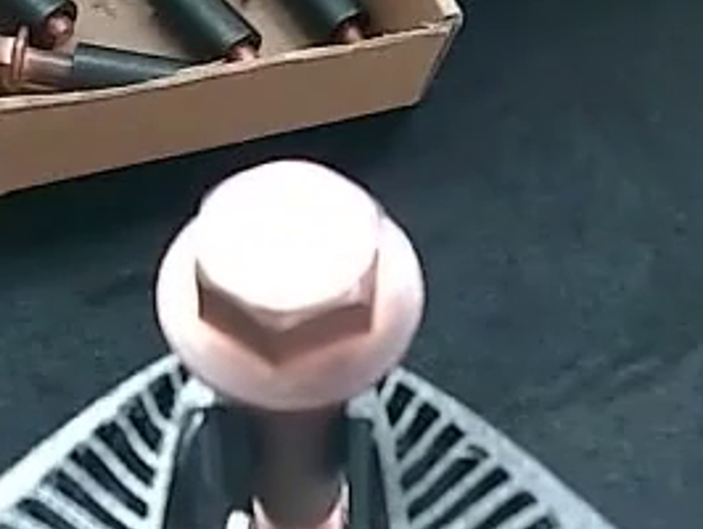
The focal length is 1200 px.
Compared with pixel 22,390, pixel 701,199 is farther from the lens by 3.5 inches.
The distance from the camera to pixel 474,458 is 4.1 inches.
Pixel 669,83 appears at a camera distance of 15.8 inches.
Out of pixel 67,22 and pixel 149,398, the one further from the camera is pixel 67,22.
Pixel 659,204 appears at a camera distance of 14.7 inches.
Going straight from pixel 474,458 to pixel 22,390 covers 8.1 inches.
